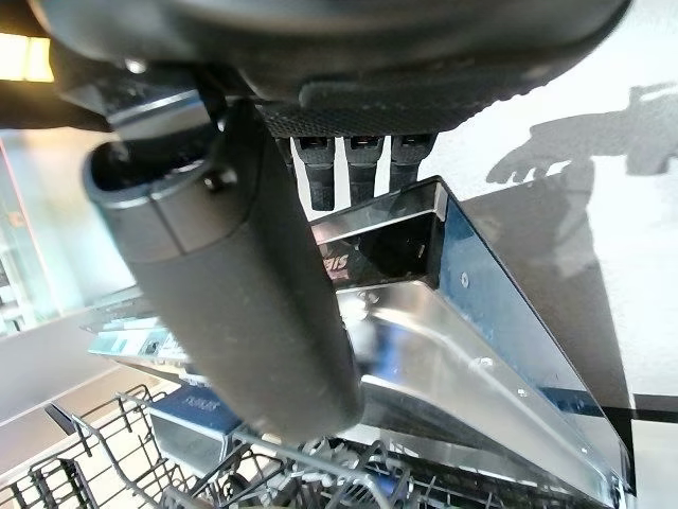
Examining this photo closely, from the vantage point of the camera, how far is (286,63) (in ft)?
0.17

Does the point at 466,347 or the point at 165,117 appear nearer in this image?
the point at 165,117

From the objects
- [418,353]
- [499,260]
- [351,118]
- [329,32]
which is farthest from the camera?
[499,260]

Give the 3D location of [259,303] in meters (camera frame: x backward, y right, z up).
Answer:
(-0.063, -0.016, -0.008)

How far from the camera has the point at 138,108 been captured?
0.05m

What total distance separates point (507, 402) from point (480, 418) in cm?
1.9

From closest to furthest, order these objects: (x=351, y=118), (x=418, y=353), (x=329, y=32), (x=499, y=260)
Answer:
(x=329, y=32), (x=351, y=118), (x=418, y=353), (x=499, y=260)

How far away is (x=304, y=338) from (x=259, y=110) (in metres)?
0.05

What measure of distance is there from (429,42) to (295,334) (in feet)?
0.19

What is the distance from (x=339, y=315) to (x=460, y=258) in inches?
2.13

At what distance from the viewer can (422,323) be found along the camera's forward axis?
4.00 inches

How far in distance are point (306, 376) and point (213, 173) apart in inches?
2.01

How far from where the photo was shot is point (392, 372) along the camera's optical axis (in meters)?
0.11

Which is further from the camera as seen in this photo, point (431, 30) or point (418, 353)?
point (418, 353)

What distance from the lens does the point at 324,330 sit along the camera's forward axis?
7.5cm

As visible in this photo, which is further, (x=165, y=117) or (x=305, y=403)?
(x=305, y=403)

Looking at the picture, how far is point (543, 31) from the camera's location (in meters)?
0.05

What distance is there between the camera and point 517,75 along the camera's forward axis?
0.180ft

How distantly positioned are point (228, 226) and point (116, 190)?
1.9 cm

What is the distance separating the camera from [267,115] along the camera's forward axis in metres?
0.07

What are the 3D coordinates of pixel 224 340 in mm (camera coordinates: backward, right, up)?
(-67, -24, -16)

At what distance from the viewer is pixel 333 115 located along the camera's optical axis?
7.3 centimetres

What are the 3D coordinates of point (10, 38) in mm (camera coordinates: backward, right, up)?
(-107, -114, 78)
